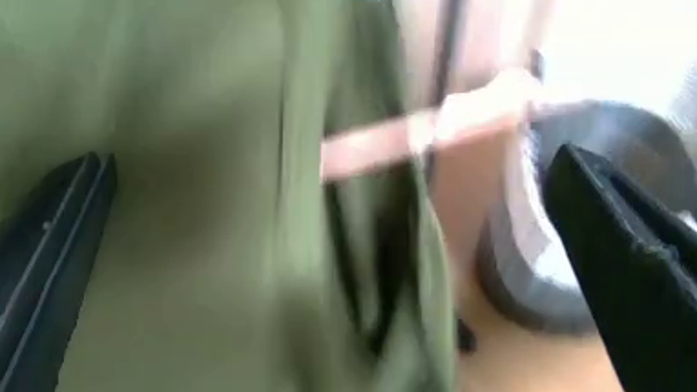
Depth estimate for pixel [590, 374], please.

Approximately 1.20 meters.

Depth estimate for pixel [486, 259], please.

Approximately 1.27 meters.

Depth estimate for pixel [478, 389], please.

Approximately 1.16 meters.

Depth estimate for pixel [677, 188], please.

Approximately 1.30 meters.

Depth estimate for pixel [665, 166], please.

Approximately 1.30 meters.

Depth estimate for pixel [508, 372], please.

Approximately 1.18 meters.

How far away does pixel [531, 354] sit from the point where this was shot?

Approximately 1.21 meters.

